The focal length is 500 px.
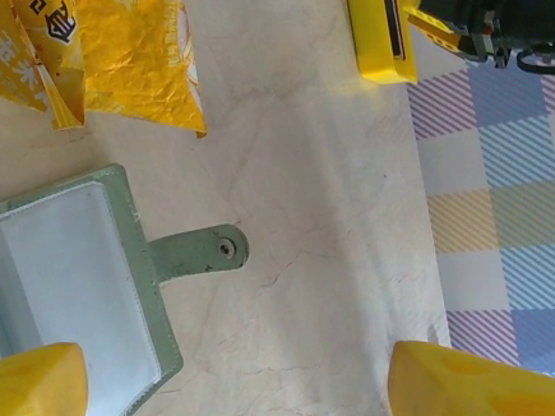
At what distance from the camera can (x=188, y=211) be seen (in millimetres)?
270

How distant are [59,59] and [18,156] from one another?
0.06 metres

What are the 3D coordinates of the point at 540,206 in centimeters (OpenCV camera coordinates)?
(35.8, -0.4, 71.7)

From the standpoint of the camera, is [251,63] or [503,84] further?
[503,84]

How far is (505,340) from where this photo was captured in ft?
2.48

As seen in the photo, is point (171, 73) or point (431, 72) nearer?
point (171, 73)

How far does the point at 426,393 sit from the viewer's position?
0.268ft

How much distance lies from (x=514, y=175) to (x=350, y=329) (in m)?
0.42

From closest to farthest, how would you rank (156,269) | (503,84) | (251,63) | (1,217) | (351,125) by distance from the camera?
(1,217)
(156,269)
(251,63)
(351,125)
(503,84)

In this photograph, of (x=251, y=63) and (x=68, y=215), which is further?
(x=251, y=63)

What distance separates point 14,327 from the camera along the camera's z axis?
16.6 cm

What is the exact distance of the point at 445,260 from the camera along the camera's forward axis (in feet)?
2.57

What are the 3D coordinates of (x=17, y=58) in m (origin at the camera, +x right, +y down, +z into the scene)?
(-0.077, -0.044, 0.139)

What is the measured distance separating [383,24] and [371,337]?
0.32 m

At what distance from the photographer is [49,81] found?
0.13m

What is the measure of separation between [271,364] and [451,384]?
0.26 meters

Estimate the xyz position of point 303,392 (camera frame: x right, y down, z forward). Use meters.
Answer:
(0.017, 0.127, 0.355)

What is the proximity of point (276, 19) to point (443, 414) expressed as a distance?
1.200 feet

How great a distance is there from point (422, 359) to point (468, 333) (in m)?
0.76

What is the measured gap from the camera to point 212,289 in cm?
28.0

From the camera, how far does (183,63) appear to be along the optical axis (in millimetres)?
187

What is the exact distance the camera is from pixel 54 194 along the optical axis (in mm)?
188

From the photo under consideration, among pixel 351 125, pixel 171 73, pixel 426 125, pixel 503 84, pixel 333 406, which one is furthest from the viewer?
pixel 426 125
